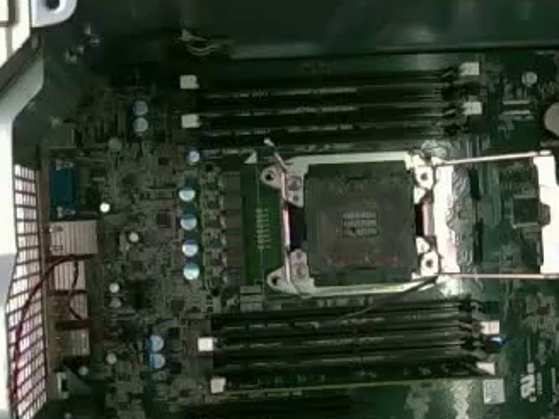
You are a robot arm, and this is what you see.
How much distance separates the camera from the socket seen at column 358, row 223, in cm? About 36.9cm.
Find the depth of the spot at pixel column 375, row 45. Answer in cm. About 36.2cm.
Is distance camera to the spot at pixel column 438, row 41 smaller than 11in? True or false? False.
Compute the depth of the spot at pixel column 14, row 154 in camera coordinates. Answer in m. About 0.222m.
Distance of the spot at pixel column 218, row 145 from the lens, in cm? About 36.0cm.
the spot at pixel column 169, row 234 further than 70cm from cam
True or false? False.
